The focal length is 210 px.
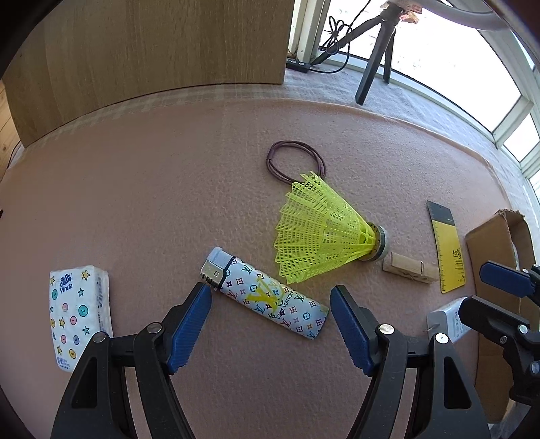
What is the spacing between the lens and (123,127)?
17.9 centimetres

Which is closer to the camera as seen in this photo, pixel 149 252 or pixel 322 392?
pixel 322 392

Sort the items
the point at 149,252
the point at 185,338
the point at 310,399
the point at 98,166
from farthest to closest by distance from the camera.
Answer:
the point at 98,166 → the point at 149,252 → the point at 310,399 → the point at 185,338

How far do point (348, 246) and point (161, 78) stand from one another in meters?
0.30

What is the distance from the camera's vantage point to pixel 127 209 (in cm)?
14.0

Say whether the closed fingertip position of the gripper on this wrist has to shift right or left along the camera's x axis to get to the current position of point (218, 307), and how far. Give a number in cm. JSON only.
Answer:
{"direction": "left", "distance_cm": 3.3}

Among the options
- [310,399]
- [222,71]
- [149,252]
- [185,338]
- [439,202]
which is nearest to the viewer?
[185,338]

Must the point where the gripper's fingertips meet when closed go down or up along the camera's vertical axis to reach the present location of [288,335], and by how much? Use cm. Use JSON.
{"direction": "down", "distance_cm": 3.1}

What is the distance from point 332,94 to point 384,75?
20.1 cm

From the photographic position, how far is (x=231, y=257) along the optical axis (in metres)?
0.12

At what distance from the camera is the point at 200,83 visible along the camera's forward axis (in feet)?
0.71

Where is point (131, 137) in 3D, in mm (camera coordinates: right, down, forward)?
(-152, -101, 172)

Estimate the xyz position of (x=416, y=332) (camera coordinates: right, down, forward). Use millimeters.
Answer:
(119, 83, 124)

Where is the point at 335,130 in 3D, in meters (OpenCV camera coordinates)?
(0.071, -0.109, 0.201)

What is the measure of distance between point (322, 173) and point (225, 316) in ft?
0.45

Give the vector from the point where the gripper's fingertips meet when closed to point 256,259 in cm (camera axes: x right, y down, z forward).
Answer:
(-1.0, -1.6, 0.6)

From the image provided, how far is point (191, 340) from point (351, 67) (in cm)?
48.7

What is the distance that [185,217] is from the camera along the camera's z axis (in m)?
0.14

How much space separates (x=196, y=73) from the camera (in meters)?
0.20

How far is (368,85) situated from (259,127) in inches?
7.52

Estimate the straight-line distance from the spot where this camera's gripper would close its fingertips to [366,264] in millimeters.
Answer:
73

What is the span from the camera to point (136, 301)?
0.11m

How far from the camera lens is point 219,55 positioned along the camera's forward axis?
188mm

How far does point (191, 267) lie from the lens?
129 mm

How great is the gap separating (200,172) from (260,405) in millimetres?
178

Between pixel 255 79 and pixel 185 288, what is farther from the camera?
pixel 255 79
